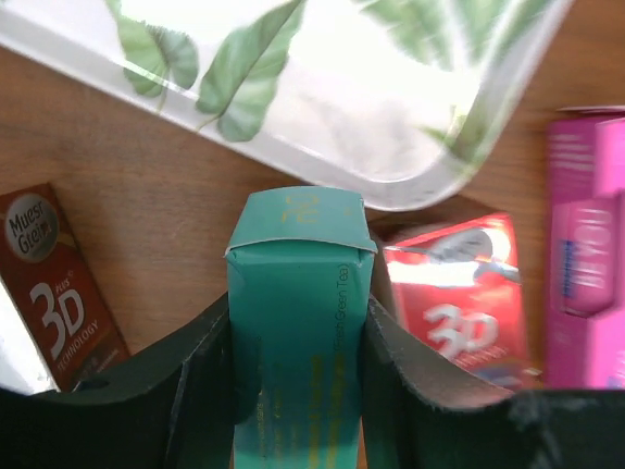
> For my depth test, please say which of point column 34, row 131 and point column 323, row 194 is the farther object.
point column 34, row 131
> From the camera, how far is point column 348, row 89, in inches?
approx. 7.5in
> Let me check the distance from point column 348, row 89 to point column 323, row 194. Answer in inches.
approx. 3.2in
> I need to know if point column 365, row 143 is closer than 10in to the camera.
yes
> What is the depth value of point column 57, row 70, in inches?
approx. 7.1in
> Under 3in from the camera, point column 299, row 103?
no
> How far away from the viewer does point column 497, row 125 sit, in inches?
approx. 7.6in
